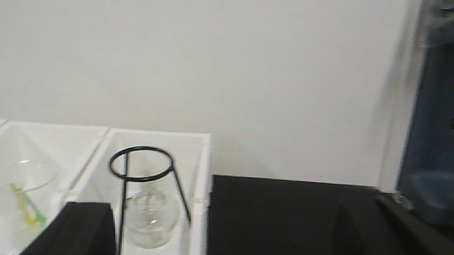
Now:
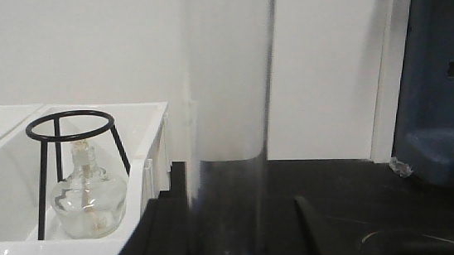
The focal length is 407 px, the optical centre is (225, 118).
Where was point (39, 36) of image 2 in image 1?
[108, 69]
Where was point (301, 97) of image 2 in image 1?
[323, 133]
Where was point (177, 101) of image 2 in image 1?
[218, 129]
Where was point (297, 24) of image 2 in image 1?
[325, 75]
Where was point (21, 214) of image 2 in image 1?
hidden
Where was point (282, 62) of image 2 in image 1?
[310, 104]
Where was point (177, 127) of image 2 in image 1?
[216, 149]
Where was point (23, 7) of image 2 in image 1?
[96, 46]
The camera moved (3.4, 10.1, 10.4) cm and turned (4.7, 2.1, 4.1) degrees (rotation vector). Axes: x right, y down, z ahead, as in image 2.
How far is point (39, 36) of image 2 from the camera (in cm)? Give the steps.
Same point in image 1: (108, 69)
Lens distortion: small
Without the rotation = (108, 69) rotated by (-4.7, -2.1, -4.1) degrees = (90, 111)
Shift in y = 111 - 36 = 75 px
Pixels from centre = 111 - 118 = -7 px
Depth = (focal length × move down - pixels from centre × move ahead) / shift = (407 × 10.1 - (-7) × 10.4) / 75 = (4110.7 - (-72.8)) / 75 = 4183.5 / 75 = 55.8 cm
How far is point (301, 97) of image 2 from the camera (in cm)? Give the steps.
Same point in image 1: (323, 133)
Lens distortion: small
Without the rotation = (323, 133) rotated by (-4.7, -2.1, -4.1) degrees = (310, 160)
Shift in y = 160 - 97 = 63 px
Pixels from centre = 160 - 118 = 42 px
Depth = (focal length × move down - pixels from centre × move ahead) / shift = (407 × 10.1 - 42 × 10.4) / 63 = (4110.7 - 436.8) / 63 = 3673.9 / 63 = 58.3 cm
